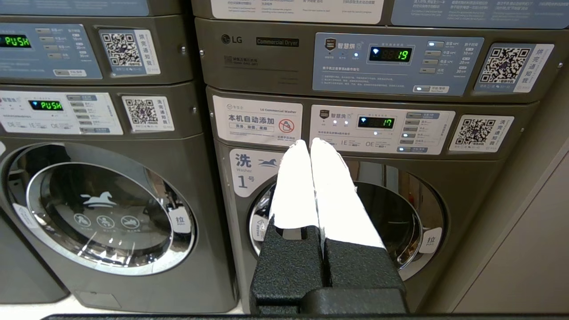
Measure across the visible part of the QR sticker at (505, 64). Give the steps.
Physical span: about 6.4 cm
Opposite edges: (505, 83), (506, 47)
Span in pixels = sqrt((506 - 505)^2 + (83 - 47)^2) = 36 px
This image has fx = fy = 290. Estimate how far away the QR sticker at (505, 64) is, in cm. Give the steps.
Distance = focal length * physical span / span in pixels = 290 * 6.4 / 36 = 51.6 cm
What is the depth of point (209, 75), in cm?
57.9
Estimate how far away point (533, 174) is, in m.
0.674
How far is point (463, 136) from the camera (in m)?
0.591
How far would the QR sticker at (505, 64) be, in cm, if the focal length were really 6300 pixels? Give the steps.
Distance = focal length * physical span / span in pixels = 6300 * 6.4 / 36 = 1120.0 cm
